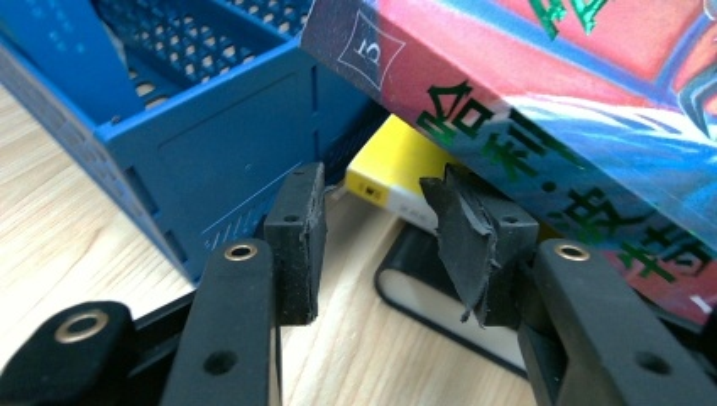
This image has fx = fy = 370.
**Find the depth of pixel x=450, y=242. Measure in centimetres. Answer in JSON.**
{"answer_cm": 10}

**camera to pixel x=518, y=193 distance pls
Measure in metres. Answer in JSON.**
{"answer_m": 0.09}

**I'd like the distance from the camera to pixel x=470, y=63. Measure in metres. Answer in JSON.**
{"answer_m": 0.09}

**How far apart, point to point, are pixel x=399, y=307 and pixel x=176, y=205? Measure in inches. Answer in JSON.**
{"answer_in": 4}

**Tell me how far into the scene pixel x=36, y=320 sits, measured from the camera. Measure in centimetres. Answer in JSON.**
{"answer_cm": 16}

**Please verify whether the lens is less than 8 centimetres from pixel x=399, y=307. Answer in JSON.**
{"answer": false}

